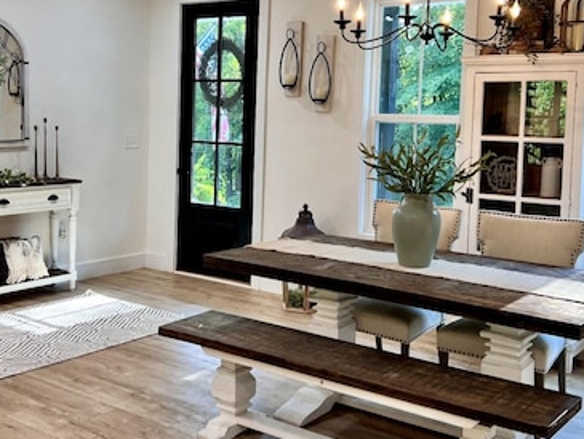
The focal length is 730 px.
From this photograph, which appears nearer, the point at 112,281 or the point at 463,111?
the point at 463,111

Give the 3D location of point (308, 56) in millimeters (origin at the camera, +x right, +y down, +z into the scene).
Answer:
(122, -1234, 5440)

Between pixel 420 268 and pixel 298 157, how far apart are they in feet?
8.20

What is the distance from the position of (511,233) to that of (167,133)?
350 centimetres

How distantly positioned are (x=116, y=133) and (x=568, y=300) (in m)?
4.33

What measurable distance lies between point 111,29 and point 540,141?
3623 millimetres

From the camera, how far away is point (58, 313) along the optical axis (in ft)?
16.4

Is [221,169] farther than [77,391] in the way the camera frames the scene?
Yes

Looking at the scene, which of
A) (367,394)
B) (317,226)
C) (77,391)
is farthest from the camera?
(317,226)

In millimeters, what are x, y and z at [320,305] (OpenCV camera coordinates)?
(137, 408, 3566)

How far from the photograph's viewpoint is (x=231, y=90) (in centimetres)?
598

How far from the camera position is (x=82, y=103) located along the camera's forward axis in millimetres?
5822

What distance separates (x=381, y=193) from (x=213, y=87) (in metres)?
1.80

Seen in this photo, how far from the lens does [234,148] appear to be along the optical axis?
601cm

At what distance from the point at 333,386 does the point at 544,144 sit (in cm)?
218

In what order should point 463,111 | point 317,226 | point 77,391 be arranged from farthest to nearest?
1. point 317,226
2. point 463,111
3. point 77,391

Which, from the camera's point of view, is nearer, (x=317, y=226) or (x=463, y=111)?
(x=463, y=111)

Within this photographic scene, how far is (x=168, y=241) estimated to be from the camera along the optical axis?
6.42m

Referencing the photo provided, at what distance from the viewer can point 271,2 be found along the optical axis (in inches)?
219

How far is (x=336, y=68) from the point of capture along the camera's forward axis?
17.4ft

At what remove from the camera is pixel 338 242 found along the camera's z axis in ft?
12.5

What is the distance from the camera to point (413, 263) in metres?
3.23

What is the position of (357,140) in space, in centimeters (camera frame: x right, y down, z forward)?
(48, -58, 528)
